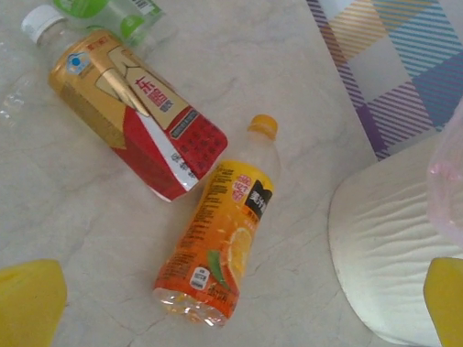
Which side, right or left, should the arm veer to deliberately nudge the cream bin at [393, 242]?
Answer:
right
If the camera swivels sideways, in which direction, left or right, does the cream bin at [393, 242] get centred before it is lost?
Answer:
right
